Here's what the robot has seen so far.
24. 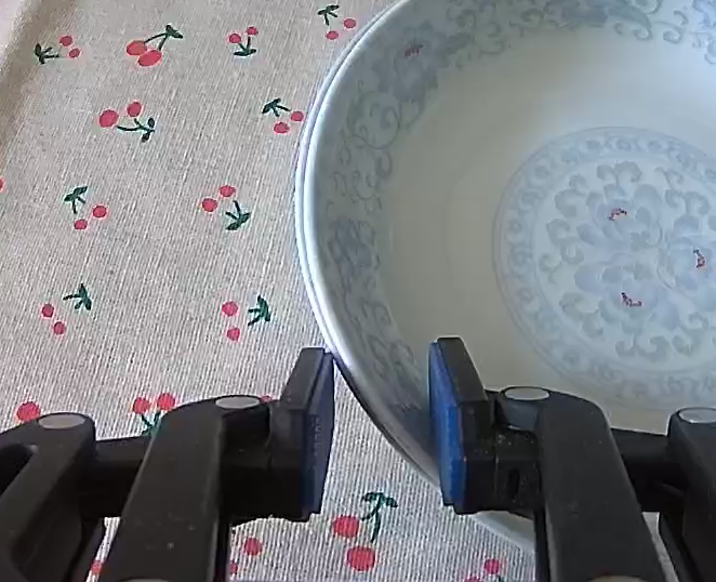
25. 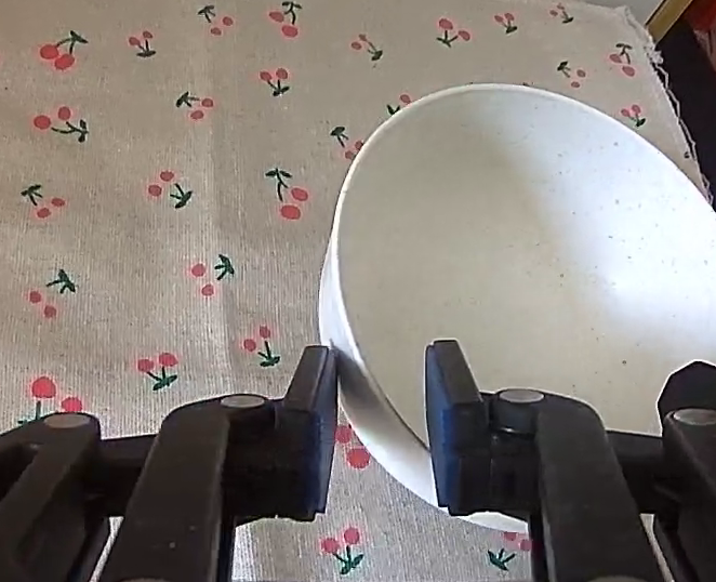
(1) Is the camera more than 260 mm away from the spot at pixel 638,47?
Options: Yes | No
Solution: Yes
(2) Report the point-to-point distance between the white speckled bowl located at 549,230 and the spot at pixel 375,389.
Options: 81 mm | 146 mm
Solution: 81 mm
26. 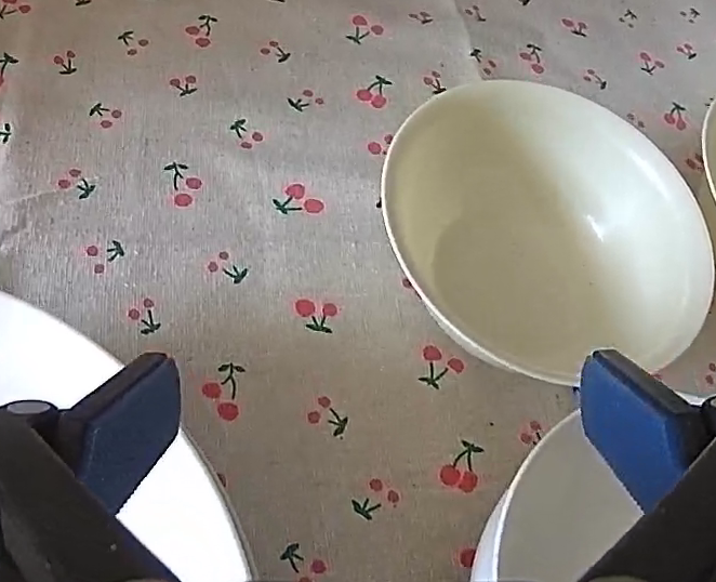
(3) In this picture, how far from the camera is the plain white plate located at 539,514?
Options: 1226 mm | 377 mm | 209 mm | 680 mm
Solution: 209 mm
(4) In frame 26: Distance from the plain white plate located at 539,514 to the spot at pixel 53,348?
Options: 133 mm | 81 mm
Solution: 133 mm
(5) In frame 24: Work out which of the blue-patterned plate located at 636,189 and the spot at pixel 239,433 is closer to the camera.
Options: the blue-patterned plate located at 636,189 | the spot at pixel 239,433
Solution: the spot at pixel 239,433
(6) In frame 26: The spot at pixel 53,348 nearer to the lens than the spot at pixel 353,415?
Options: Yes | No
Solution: Yes
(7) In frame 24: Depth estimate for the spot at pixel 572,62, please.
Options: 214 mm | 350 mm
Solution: 214 mm
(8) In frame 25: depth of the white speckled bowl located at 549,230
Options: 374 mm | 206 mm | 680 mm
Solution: 206 mm
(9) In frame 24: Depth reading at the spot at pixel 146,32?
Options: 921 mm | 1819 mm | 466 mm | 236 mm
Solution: 236 mm
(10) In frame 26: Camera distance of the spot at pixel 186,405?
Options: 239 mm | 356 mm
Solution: 239 mm
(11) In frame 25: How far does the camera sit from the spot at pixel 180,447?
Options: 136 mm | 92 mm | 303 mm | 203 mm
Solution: 92 mm
